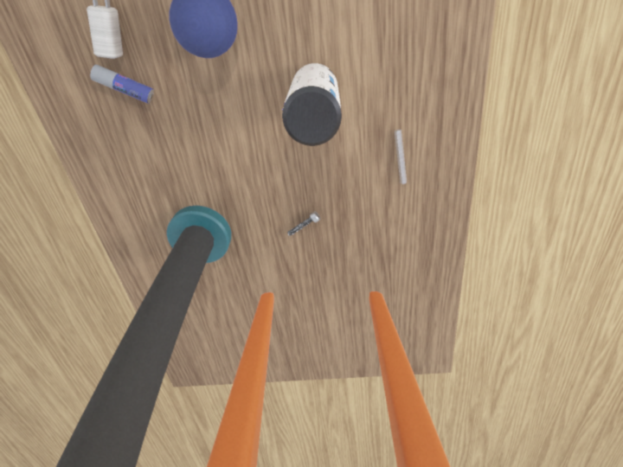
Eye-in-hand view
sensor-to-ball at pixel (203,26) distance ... 35.6 centimetres
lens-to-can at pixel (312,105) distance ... 32.6 centimetres
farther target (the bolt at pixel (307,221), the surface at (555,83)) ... the surface at (555,83)
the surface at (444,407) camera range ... 180.0 centimetres
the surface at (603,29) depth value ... 94.5 centimetres
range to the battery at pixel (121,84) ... 43.2 centimetres
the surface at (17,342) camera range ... 163.3 centimetres
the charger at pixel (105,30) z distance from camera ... 39.5 centimetres
